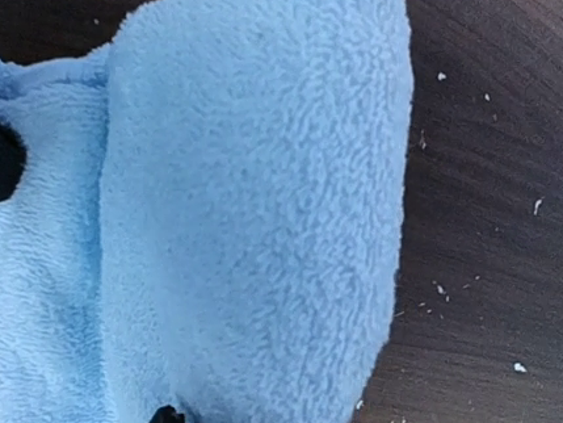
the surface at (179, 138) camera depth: 3.6in
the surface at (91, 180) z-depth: 4.4in
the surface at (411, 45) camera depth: 5.6in
